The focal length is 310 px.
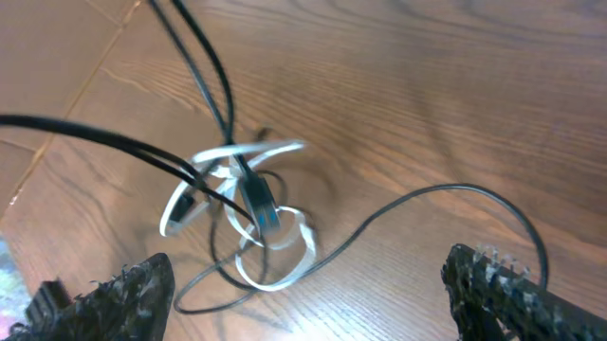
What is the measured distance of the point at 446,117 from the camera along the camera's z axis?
0.327 m

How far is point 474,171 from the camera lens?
0.971ft

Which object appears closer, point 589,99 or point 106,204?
point 589,99

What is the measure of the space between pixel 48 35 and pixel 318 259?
0.822 metres

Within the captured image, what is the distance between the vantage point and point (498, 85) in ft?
1.028

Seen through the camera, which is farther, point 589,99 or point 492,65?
point 492,65

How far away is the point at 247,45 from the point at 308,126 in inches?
8.74

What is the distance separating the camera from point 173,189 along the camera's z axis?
1.596 ft

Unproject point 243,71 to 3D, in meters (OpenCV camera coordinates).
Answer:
(-0.095, -0.161, 0.508)

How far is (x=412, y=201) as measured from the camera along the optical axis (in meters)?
0.313

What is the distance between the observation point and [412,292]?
0.285m

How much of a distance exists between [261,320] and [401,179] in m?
0.220

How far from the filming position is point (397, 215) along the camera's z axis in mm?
315

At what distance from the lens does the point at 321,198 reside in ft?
1.187

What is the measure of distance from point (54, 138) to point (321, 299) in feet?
2.590

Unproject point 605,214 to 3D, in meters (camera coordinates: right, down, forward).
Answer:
(0.241, 0.036, 0.242)

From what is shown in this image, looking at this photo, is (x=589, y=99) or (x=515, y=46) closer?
(x=589, y=99)

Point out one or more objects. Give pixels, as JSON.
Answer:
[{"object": "black cable", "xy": [460, 187]}, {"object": "white cable", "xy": [309, 243]}]
